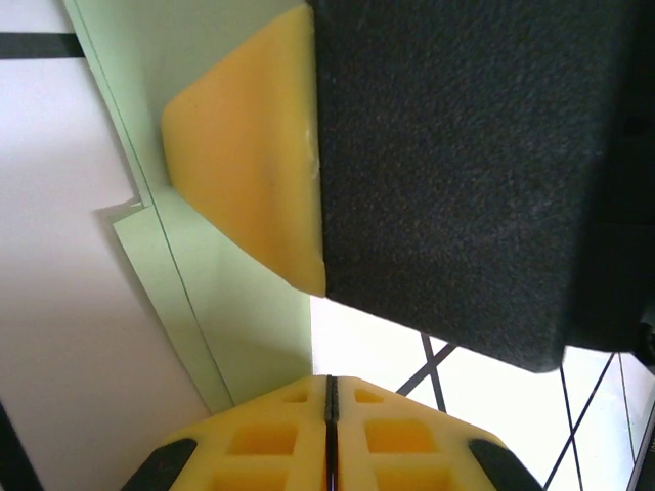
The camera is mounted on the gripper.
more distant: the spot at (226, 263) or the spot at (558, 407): the spot at (558, 407)
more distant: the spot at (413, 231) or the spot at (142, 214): the spot at (142, 214)
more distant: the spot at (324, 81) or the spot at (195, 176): the spot at (195, 176)
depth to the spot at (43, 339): 63mm
